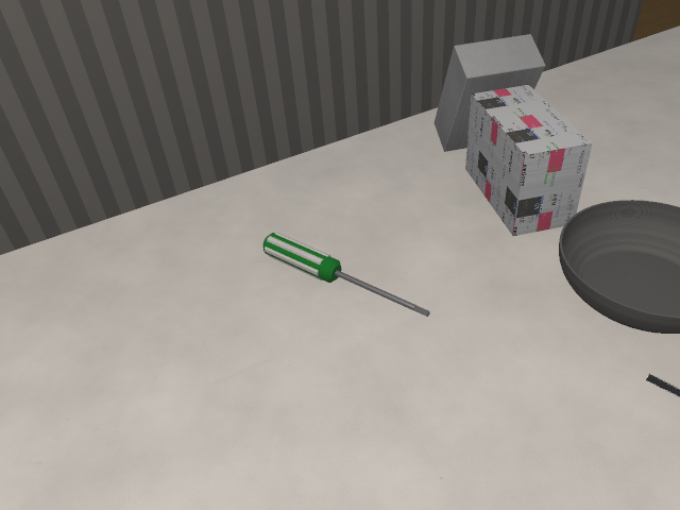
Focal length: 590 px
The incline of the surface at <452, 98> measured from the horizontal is 90°.
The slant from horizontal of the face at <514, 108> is 0°.
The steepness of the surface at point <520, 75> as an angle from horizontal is 66°.
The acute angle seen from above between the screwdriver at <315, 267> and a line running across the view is 37°.
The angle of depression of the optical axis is 40°.
